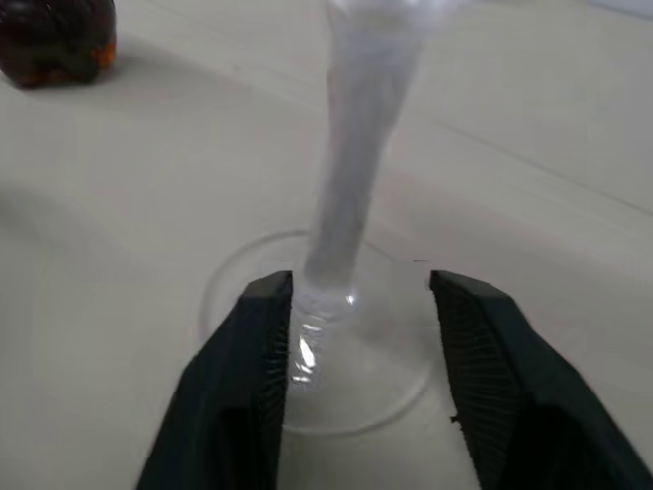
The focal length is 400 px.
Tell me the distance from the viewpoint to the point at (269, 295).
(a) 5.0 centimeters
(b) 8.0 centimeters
(b) 8.0 centimeters
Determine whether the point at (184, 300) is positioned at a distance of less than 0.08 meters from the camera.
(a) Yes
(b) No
(b) No
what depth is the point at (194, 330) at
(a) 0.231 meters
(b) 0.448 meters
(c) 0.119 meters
(c) 0.119 meters
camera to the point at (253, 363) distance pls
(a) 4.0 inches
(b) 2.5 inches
(b) 2.5 inches
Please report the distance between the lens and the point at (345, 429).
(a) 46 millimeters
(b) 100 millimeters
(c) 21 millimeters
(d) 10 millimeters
(b) 100 millimeters
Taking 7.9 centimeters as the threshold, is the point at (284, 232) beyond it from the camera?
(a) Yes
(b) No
(a) Yes
